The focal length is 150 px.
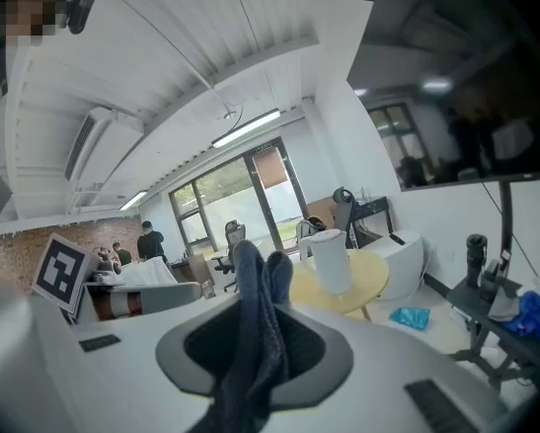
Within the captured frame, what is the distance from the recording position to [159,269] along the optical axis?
29.47 inches

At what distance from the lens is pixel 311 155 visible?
2.760m

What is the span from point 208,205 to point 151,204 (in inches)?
73.00

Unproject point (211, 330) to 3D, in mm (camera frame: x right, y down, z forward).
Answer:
(-30, 60, 63)

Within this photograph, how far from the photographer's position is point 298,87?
1993 millimetres

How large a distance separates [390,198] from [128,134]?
3.058 m

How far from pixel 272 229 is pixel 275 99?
254.6 cm

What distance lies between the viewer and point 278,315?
0.269 ft

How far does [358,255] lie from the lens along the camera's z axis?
0.774 m

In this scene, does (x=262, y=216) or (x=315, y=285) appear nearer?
(x=315, y=285)

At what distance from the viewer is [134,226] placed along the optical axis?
3.385 metres

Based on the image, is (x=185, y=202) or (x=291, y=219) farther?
(x=185, y=202)

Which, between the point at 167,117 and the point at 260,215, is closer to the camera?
the point at 167,117

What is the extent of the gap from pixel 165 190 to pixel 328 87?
13.896 ft

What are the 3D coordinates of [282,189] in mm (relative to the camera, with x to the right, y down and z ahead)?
(280, -586, 3177)

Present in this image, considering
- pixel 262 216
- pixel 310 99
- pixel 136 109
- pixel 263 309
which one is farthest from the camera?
pixel 262 216

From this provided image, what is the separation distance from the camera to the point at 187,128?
6.602 feet

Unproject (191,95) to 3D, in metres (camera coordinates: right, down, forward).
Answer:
(-0.914, -1.465, 1.342)

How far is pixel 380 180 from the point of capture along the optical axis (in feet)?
4.696

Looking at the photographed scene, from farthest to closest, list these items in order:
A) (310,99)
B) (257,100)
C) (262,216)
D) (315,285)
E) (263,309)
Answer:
(262,216), (310,99), (257,100), (315,285), (263,309)

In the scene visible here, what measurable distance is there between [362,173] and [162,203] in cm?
446.1

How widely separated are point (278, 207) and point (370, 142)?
2.168 metres

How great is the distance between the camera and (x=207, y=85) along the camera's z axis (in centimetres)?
123.8
